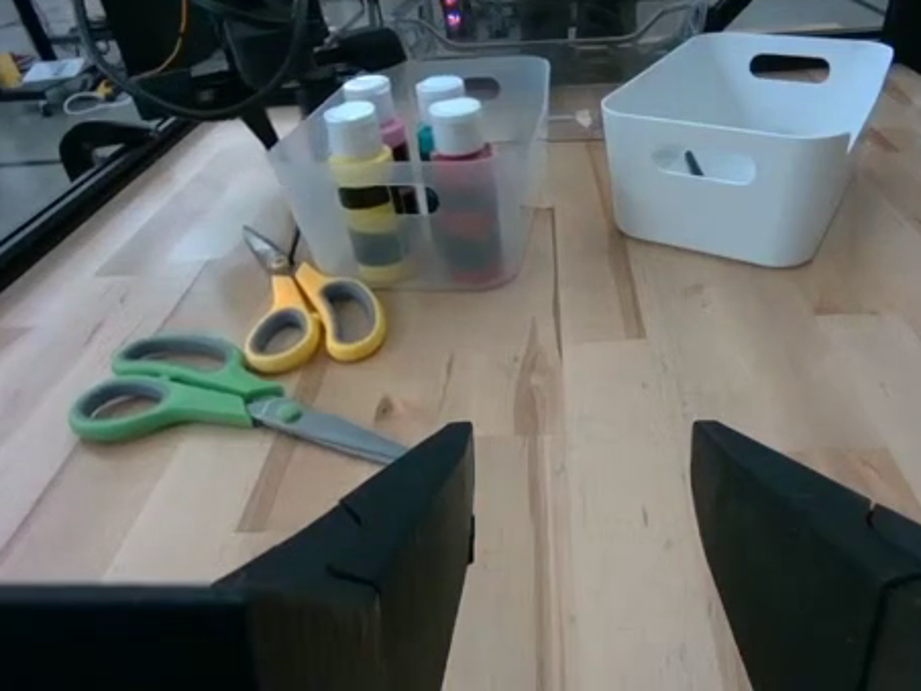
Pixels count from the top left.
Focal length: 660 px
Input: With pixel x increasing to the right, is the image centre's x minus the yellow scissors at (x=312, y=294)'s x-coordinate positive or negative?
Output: positive
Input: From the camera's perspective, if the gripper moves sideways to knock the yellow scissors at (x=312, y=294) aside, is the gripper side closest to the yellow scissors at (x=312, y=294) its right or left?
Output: left
